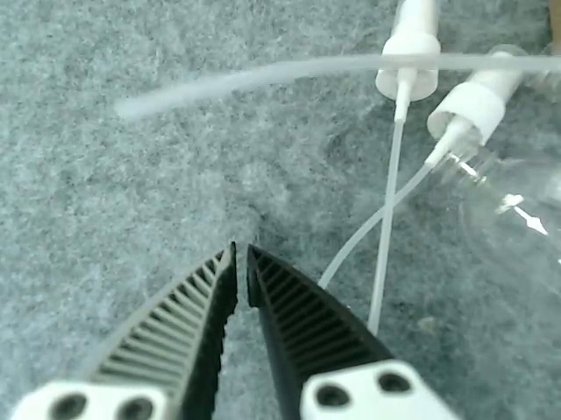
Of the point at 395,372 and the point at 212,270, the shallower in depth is the point at 395,372.
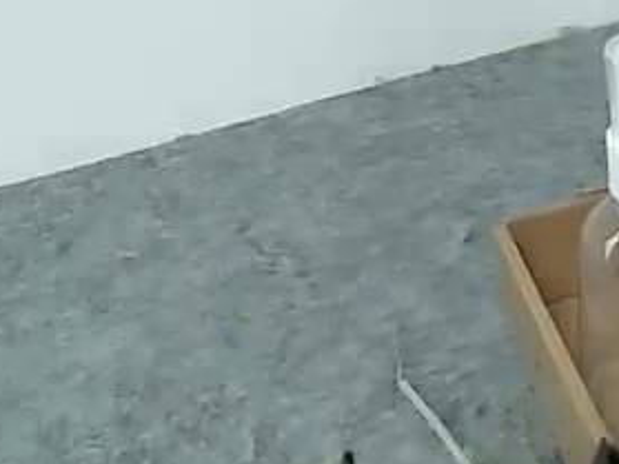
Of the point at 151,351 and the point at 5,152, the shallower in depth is the point at 151,351.
